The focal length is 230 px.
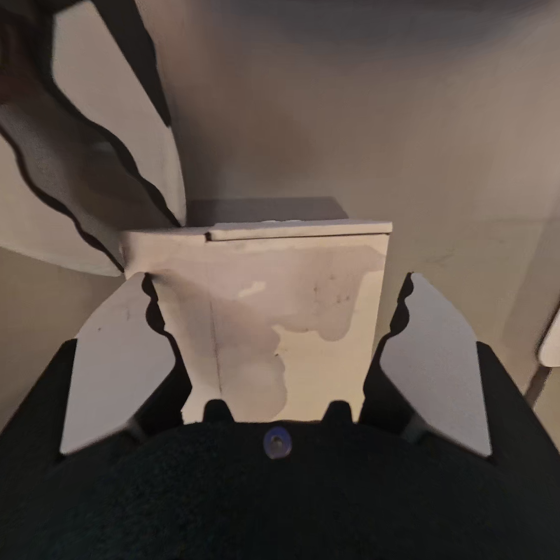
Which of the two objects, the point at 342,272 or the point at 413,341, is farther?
the point at 342,272

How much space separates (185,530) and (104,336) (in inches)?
2.47

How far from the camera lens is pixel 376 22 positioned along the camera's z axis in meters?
0.149

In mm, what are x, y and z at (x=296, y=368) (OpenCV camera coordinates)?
(11, 59, 157)

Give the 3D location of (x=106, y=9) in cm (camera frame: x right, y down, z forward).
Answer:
(-5.8, -9.0, 7.8)

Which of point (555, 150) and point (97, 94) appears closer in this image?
point (97, 94)

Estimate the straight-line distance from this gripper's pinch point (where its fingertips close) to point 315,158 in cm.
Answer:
8.5

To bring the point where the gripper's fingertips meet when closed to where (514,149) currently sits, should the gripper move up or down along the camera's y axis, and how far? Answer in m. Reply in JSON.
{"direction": "up", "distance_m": 0.096}

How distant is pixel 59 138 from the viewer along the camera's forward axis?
0.140 metres

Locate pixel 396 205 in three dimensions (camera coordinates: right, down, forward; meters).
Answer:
(0.095, -0.061, 0.190)

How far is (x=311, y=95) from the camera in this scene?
15.6 centimetres

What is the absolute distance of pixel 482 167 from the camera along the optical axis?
0.629 ft

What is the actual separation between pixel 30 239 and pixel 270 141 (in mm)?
138

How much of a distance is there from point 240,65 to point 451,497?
0.207 meters

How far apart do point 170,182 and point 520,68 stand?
26.0 cm

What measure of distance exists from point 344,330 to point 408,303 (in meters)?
0.065

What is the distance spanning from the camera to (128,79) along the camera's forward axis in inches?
3.57

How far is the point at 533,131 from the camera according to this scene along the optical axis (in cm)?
18.9

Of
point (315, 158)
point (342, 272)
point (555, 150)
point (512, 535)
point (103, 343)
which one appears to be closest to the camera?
point (512, 535)

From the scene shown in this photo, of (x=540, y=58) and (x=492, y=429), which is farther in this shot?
(x=540, y=58)

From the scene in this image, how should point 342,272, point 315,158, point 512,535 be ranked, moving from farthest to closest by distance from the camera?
point 315,158 > point 342,272 > point 512,535

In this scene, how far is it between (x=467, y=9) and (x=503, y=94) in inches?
2.46

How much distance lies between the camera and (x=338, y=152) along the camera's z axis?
17.0 centimetres

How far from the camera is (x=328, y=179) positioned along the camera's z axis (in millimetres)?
175

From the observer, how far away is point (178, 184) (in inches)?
4.96

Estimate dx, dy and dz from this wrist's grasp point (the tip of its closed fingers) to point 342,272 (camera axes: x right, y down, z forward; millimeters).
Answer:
(38, 6, -3)

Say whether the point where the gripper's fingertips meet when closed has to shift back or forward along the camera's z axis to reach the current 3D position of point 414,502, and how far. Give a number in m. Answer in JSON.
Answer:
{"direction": "back", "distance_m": 0.102}
